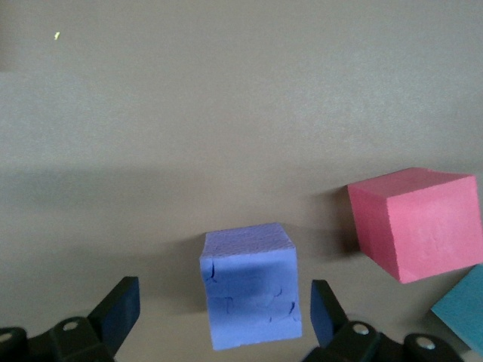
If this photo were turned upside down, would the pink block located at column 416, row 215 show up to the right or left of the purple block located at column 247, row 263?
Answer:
left
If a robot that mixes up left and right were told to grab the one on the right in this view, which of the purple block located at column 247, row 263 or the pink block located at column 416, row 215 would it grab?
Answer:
the purple block
